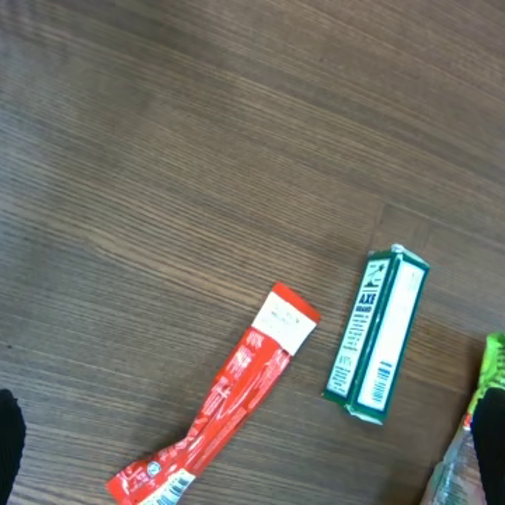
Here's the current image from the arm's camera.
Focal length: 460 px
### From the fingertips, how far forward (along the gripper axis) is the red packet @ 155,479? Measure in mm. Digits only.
91

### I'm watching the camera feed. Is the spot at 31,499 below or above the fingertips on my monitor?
below

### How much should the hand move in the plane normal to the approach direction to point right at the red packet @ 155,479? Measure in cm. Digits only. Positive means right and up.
[-5.0, -13.9]

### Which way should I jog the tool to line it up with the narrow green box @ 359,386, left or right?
right

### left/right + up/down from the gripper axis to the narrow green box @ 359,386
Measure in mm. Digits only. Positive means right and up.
[61, -105]

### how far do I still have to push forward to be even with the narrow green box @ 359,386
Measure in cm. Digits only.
12.4

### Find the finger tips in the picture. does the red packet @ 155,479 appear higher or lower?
lower

